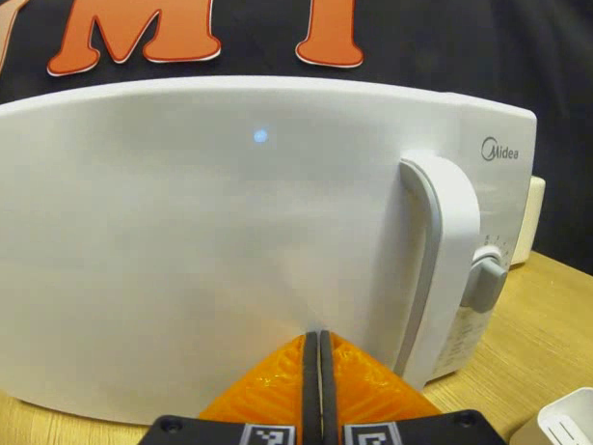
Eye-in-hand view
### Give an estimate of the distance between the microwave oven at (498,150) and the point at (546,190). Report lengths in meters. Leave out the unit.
0.792

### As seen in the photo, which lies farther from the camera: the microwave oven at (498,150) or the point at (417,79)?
point at (417,79)

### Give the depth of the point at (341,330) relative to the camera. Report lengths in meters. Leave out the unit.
0.145

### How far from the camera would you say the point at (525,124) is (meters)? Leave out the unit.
0.133

